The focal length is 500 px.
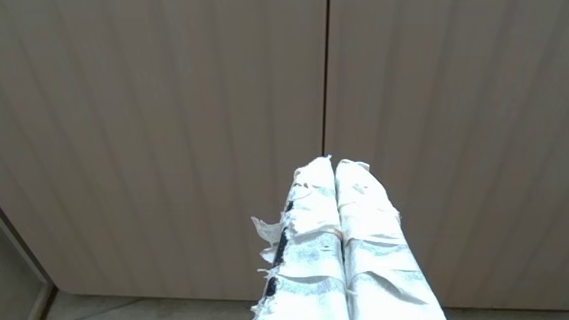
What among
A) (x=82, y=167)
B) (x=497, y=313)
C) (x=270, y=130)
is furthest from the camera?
(x=497, y=313)

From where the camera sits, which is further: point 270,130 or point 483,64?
point 270,130

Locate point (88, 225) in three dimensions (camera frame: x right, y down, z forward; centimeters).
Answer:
(-27.1, 9.1, 68.9)

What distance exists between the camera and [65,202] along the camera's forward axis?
656 millimetres

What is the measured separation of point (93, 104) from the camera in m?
0.54

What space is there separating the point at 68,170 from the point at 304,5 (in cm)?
35.5

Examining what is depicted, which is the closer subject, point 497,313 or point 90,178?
point 90,178

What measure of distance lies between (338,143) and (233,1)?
19.1 cm

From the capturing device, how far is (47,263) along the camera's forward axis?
0.77m

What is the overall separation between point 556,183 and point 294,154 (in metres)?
0.31

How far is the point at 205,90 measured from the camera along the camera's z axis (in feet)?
1.69

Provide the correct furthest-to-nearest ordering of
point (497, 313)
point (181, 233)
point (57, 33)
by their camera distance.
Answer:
point (497, 313)
point (181, 233)
point (57, 33)

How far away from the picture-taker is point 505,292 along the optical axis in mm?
748

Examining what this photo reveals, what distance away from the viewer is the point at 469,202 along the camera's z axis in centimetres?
60.8

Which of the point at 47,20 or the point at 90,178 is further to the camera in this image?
the point at 90,178

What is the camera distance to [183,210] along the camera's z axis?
0.66m

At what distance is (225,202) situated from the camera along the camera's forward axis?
2.091ft

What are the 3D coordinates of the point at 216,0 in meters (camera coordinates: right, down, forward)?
(-0.059, -0.136, 0.446)

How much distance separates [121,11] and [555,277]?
26.32 inches

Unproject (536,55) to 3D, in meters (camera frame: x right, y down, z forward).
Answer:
(0.229, -0.095, 0.463)

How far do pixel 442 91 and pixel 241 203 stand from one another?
11.04 inches

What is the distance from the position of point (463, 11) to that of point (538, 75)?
0.350 feet

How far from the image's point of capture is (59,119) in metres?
0.55
